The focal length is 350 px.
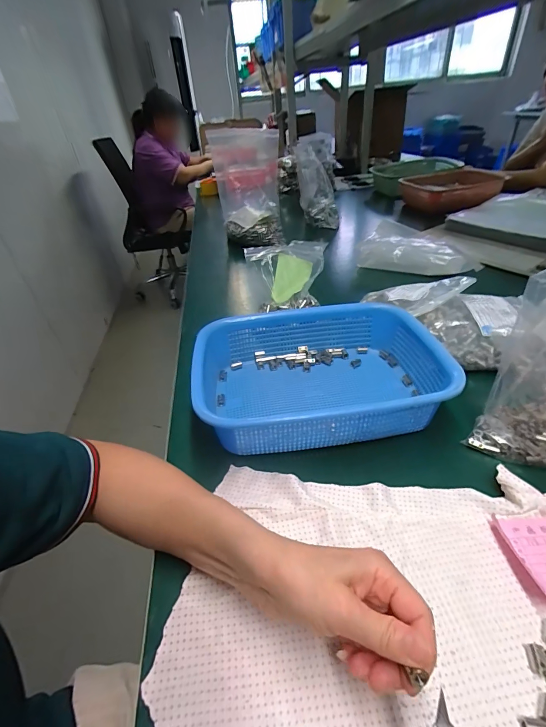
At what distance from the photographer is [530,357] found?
431 mm

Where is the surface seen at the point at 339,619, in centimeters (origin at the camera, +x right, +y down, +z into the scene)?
(3.8, 14.5, 19.6)

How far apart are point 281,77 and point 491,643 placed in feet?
5.668

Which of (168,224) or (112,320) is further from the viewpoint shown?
(112,320)

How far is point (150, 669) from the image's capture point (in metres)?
0.236

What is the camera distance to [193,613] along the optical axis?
0.857ft

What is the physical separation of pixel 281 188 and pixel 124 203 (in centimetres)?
127.4

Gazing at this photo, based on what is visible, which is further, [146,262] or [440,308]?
[146,262]

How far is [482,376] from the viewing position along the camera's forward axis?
18.43 inches

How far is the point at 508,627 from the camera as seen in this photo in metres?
0.247

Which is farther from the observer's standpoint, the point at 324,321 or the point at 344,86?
the point at 344,86

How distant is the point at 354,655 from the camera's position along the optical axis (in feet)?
0.671

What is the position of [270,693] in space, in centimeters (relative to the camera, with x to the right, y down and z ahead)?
(-0.2, 21.5, 22.5)

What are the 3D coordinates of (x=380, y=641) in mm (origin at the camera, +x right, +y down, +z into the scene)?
(59, 152, 189)

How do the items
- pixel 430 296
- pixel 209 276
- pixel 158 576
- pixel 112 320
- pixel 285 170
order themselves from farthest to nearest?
pixel 112 320 > pixel 285 170 > pixel 209 276 > pixel 430 296 > pixel 158 576

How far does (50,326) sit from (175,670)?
242.9 centimetres

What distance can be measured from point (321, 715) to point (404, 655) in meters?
0.082

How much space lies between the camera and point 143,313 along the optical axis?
103.09 inches

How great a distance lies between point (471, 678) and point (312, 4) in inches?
59.88

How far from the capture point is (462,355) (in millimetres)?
465

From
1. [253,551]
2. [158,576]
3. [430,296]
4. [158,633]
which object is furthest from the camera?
[430,296]

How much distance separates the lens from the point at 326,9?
0.956 metres

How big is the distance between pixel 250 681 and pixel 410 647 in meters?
0.116
